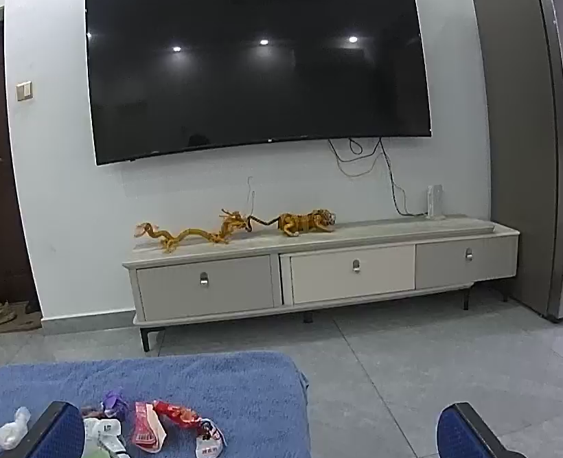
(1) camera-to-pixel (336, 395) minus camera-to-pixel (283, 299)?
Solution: -46 cm.
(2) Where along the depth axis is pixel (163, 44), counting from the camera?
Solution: 173 cm.
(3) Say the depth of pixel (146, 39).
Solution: 171 cm.
